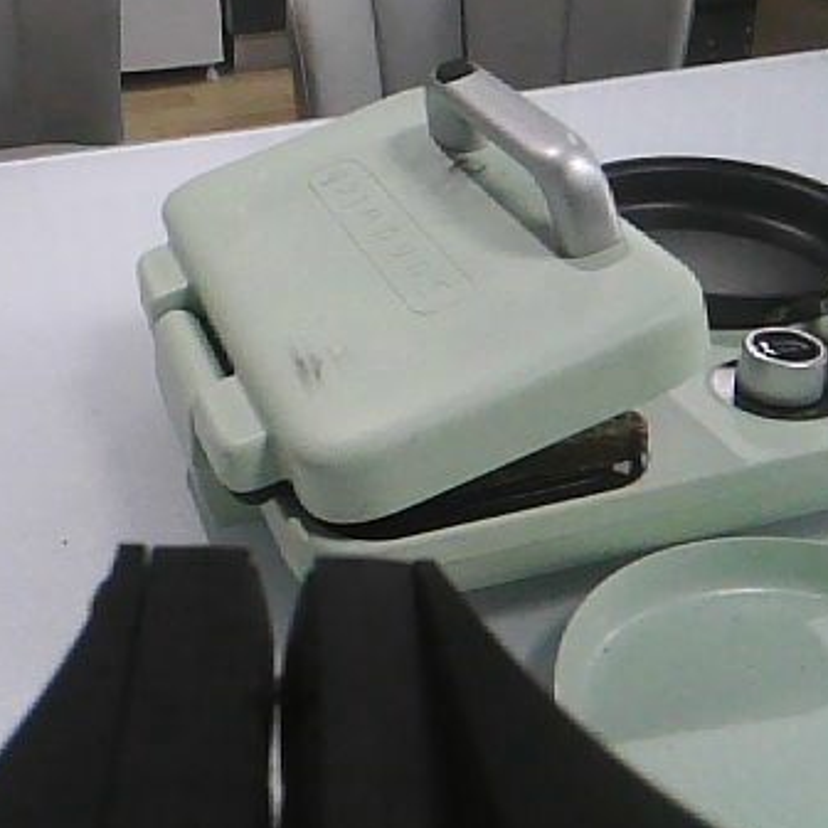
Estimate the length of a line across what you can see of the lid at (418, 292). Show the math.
True size ≈ 18.1 cm
Edges: (185, 392), (611, 211)
Apparent size = √((611 − 185)² + (392 − 211)²) = 463 px
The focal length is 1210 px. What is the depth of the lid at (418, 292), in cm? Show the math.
Depth = focal length × true size / apparent size = 1210 × 18.1 / 463 = 47.3 cm
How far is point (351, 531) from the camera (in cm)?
43.8
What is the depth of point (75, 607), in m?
0.50
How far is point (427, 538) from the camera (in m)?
0.43
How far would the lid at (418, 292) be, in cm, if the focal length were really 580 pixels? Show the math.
Depth = focal length × true size / apparent size = 580 × 18.1 / 463 = 22.7 cm
